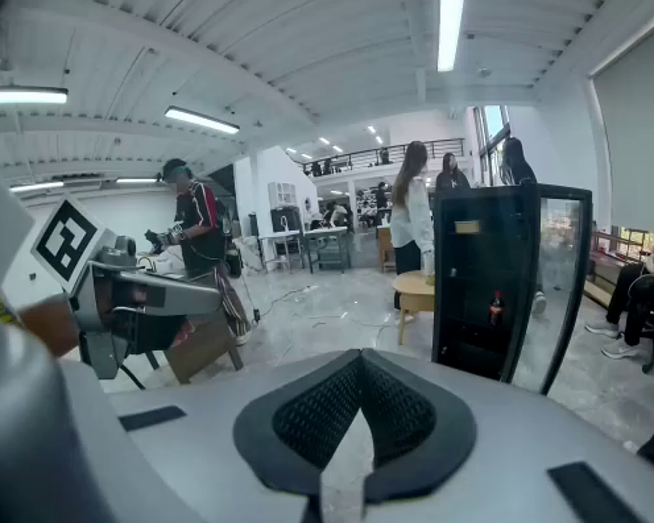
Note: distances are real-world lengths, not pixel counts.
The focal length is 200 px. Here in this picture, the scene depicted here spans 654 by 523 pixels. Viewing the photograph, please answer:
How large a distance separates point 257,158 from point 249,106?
4.940 feet

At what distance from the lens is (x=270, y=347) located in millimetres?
1645

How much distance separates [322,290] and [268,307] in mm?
755

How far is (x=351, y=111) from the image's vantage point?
289.4cm

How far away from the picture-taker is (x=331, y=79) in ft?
7.07

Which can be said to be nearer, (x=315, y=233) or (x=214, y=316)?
(x=214, y=316)

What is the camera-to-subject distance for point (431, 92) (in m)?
2.19

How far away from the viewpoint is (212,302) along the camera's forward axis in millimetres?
204

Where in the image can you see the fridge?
(484,279)

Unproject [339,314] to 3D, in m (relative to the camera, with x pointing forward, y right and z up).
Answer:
(2.043, 0.122, -0.548)

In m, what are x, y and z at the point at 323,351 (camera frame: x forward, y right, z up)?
(1.500, -0.040, -0.698)

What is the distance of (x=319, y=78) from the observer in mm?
2124

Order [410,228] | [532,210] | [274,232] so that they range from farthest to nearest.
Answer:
[274,232]
[410,228]
[532,210]

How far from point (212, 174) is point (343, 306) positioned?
210.44 inches

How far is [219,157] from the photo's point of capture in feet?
14.45

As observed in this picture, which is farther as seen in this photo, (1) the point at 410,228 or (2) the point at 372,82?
(2) the point at 372,82

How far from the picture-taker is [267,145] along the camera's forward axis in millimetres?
3833

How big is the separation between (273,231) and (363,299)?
2955 mm
